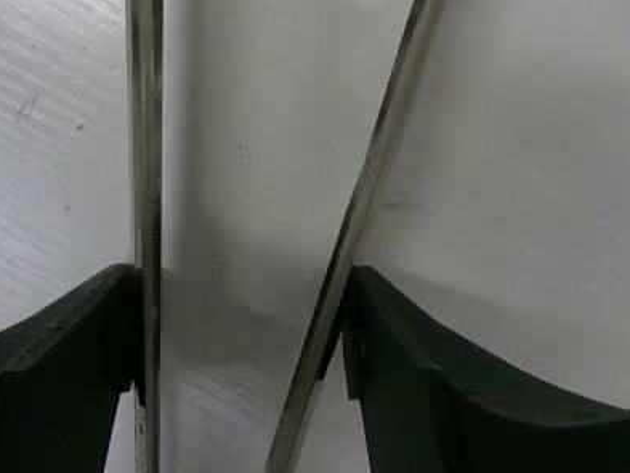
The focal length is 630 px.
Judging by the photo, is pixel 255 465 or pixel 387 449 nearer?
pixel 387 449

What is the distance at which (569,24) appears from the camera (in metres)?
0.138

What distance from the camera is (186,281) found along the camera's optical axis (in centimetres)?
14.8

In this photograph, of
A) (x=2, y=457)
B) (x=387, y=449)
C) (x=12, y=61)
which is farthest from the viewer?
(x=12, y=61)

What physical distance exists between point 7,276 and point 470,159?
112 millimetres

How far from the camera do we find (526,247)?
15.2 centimetres

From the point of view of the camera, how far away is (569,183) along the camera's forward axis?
14.8 centimetres

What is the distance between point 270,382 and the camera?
15.7 centimetres

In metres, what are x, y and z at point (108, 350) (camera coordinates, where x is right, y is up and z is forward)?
(-0.040, -0.022, 0.121)

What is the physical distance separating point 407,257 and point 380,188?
18mm

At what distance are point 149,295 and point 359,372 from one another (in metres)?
0.052

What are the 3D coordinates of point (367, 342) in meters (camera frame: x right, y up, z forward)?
(0.010, -0.020, 0.120)

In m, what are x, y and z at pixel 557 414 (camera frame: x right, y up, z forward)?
(0.025, -0.018, 0.068)

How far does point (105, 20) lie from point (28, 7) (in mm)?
17

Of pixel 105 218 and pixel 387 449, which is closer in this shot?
pixel 387 449

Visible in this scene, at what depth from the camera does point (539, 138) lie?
145 mm

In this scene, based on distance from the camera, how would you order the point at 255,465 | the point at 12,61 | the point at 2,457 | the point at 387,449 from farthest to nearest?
the point at 255,465 > the point at 12,61 > the point at 387,449 > the point at 2,457

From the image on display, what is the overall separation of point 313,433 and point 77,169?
8.7cm

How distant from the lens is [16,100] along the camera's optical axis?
134 millimetres

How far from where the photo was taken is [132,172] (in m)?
0.140

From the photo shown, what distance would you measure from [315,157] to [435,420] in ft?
0.263

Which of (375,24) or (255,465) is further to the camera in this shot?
(255,465)

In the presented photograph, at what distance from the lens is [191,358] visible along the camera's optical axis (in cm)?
15.4
